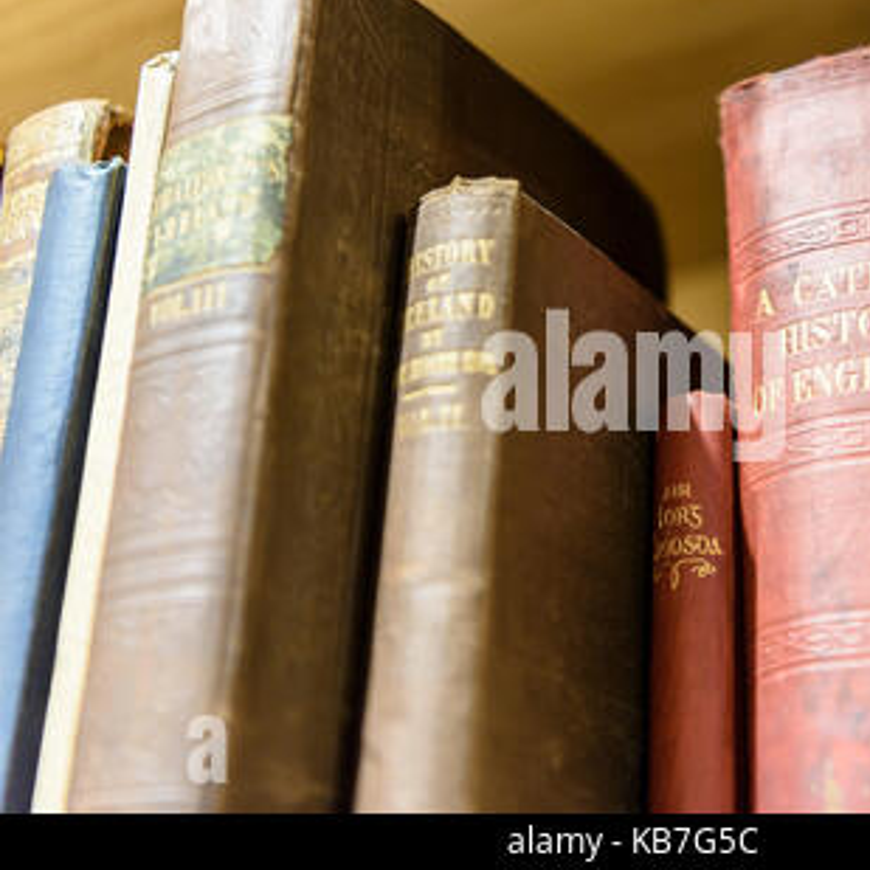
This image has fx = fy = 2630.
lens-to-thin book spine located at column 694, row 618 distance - 0.746 m.
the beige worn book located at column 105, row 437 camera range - 0.744 m.
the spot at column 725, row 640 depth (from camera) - 0.741 m.
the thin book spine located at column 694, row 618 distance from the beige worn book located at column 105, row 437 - 0.174 m.
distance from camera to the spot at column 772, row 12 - 0.900 m.
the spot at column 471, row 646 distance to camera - 0.690 m.
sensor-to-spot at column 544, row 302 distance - 0.749 m.
